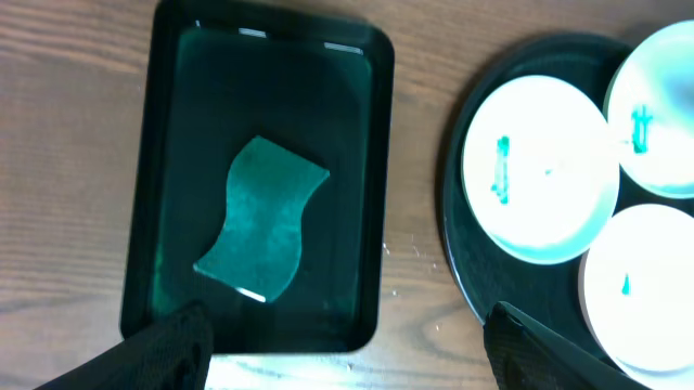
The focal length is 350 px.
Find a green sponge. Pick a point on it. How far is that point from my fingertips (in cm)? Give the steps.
Where the fingertips would meet: pixel (346, 320), depth ≈ 9.5 cm
Green sponge: pixel (261, 217), depth ≈ 28.3 cm
Ahead = object depth - fingertip depth = 28.3 - 9.5 = 18.8 cm
Right of the fingertips ≈ -7.0 cm
Down from the fingertips ≈ -1.7 cm
Total distance = √(ahead² + right² + down²) = √(18.8² + (-7.0)² + (-1.7)²) = 20.1 cm
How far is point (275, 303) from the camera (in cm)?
30.1
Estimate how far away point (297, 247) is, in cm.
28.9
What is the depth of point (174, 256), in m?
0.28
